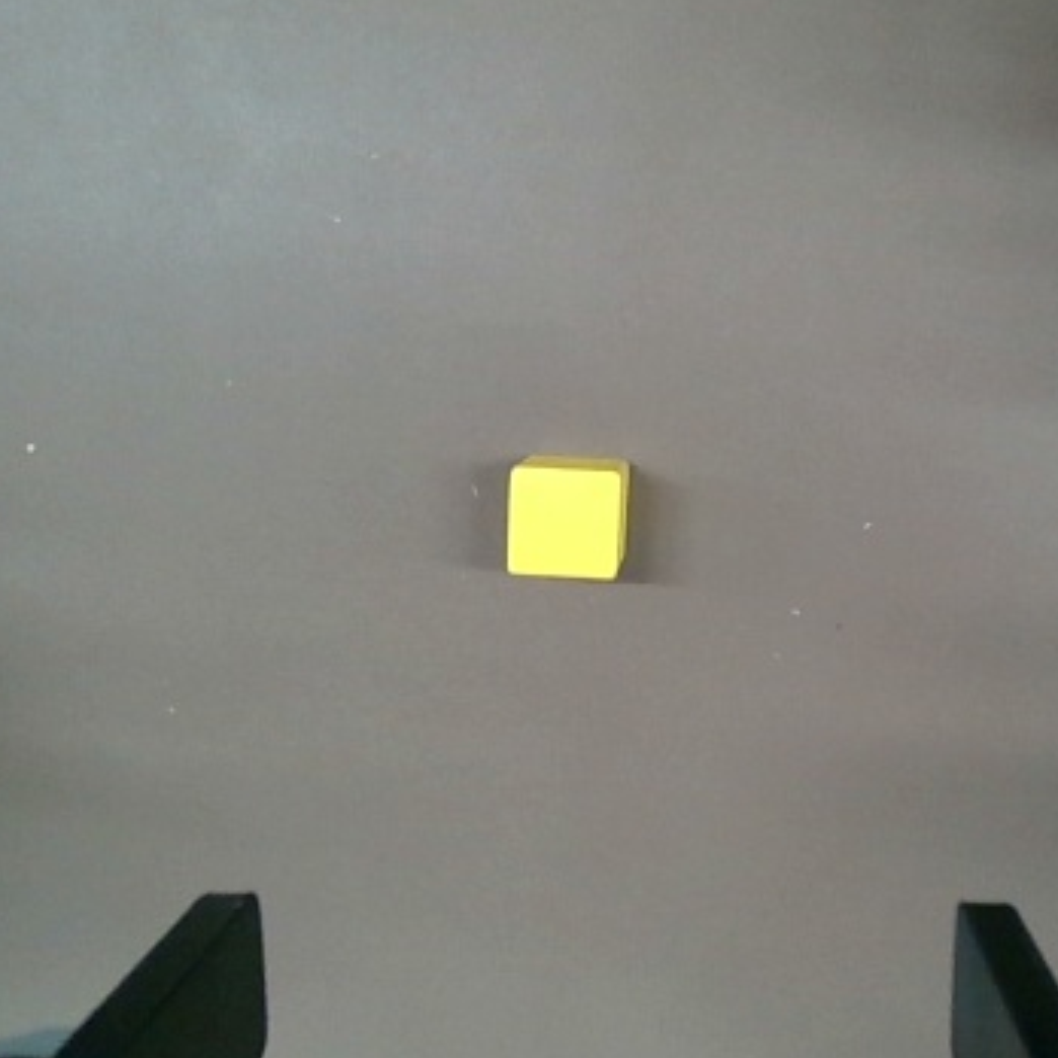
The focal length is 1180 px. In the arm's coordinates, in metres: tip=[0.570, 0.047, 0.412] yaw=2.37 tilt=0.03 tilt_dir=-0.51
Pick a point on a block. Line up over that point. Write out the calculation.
Block: at (563, 500)
Spot straight below the gripper: (692, 520)
Gap right in the image ~ -0.056 m
Gap up in the image ~ 0.017 m
Image right, in the arm's axes = (cos(yaw), sin(yaw)) = (cos(2.37), sin(2.37)) = (-0.717, 0.697)
Image up, in the arm's axes = (-sin(yaw), cos(yaw)) = (-0.697, -0.717)
Move = gap right * image right + gap up * image up = -0.056 * (-0.717, 0.697) + 0.017 * (-0.697, -0.717) = (0.028, -0.051) m
New position = tip + move = (0.570, 0.047) + (0.028, -0.051) = (0.598, -0.004) m
Length of the move = sqrt(0.028**2 + (-0.051)**2) = 0.058 m
Already lined up (within 0.02 m)? 0.058 >= 0.02, so no
